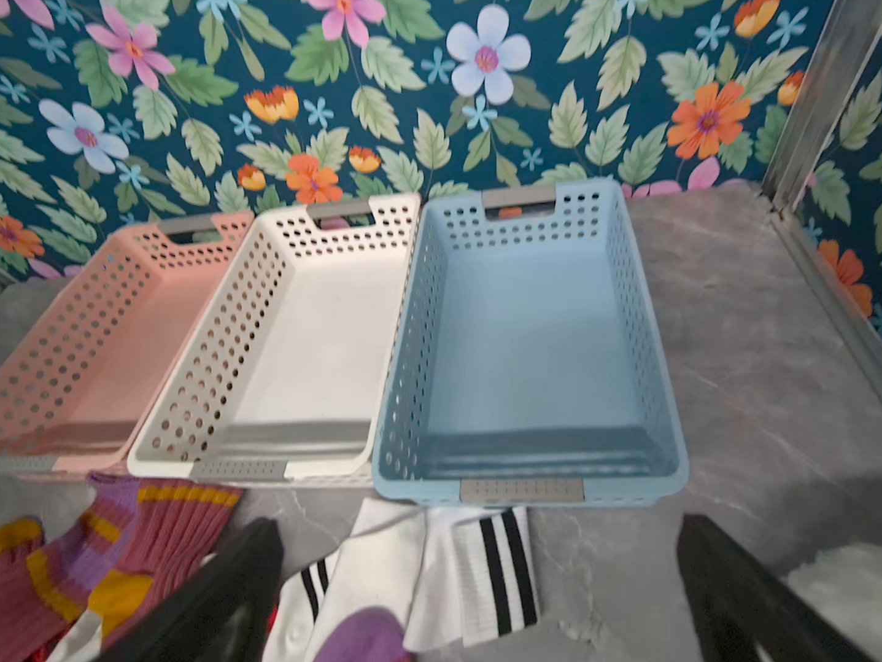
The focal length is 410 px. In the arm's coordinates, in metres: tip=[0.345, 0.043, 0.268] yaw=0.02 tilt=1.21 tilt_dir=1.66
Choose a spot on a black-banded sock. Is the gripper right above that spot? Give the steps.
Black-banded sock: at (471, 570)
Where the gripper would land: (543, 649)
Gap right in the picture ≈ -0.049 m
Gap up in the picture ≈ 0.045 m
Picture right, in the arm's axes = (cos(yaw), sin(yaw)) = (cos(0.02), sin(0.02)) = (1.000, 0.020)
Picture up, in the arm's axes = (-sin(yaw), cos(yaw)) = (-0.020, 1.000)
Move = gap right × picture right + gap up × picture up = -0.049 × (1.000, 0.020) + 0.045 × (-0.020, 1.000) = (-0.050, 0.044) m
Goal = tip + move = (0.345, 0.043) + (-0.050, 0.044) = (0.295, 0.087) m
Distance to move = √((-0.050)² + 0.044²) = 0.067 m
Lined up (within 0.02 m)? 0.067 ≥ 0.02, so no
